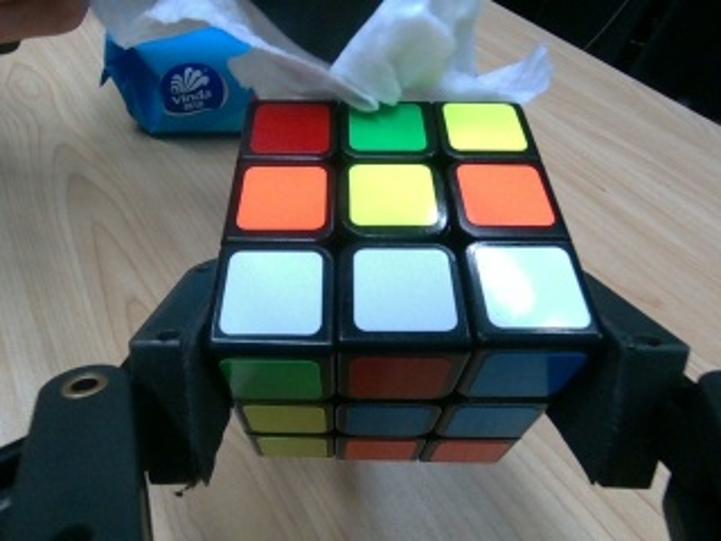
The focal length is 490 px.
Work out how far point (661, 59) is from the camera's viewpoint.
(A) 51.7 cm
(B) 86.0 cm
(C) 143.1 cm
C
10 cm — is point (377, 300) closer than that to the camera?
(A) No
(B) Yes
B
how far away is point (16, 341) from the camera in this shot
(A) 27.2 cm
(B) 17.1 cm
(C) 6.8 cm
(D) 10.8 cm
B
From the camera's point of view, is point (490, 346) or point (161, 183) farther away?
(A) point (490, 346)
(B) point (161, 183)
B
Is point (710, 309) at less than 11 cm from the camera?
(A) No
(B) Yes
A
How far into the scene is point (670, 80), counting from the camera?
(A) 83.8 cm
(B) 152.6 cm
B
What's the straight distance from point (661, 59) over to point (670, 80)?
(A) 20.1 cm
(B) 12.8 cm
B
